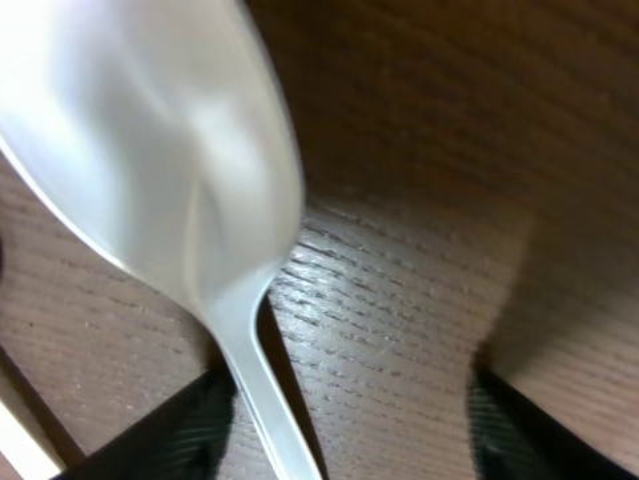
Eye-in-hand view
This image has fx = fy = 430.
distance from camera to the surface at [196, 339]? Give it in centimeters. 8.8
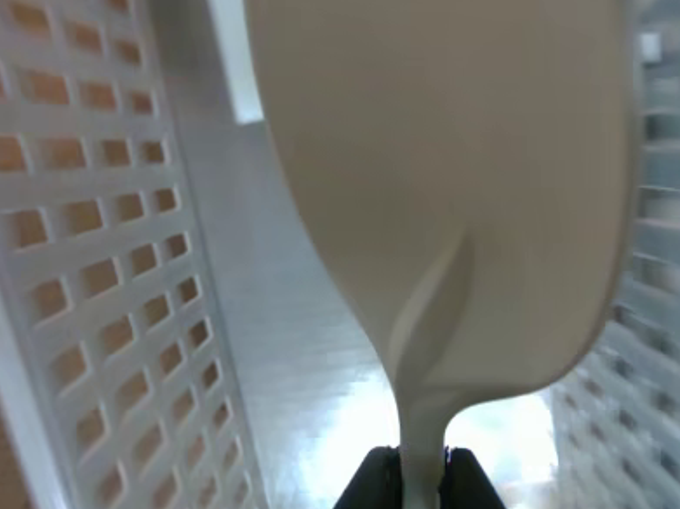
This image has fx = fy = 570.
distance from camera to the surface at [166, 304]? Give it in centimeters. 14.9
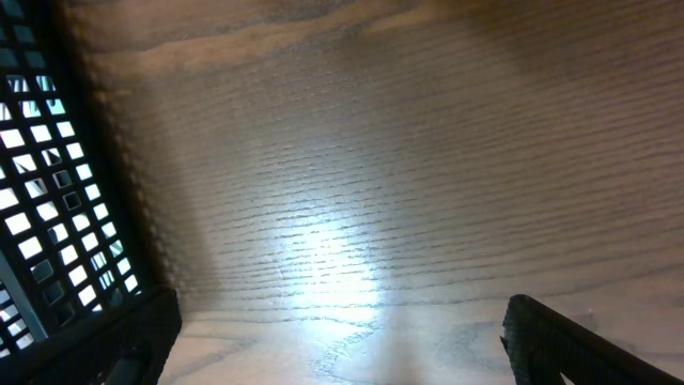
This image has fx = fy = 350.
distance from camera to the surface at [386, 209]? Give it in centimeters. 20.3
